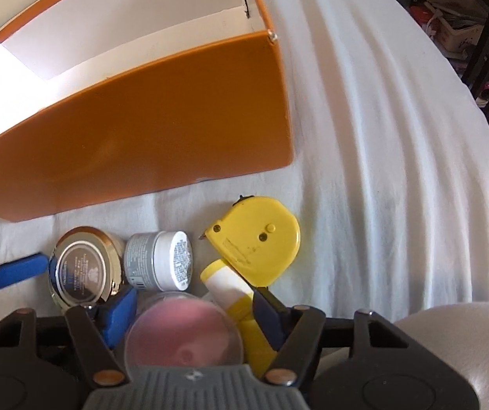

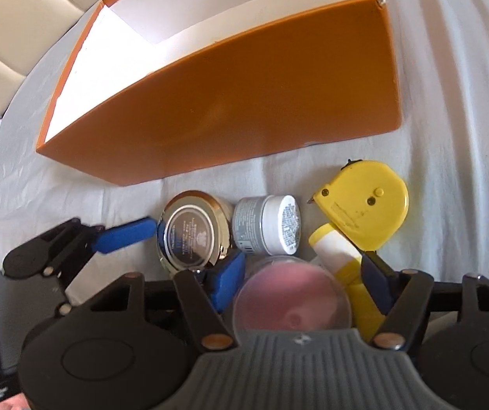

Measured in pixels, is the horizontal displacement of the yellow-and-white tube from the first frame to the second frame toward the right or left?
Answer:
right
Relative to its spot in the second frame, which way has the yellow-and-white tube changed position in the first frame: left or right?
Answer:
left
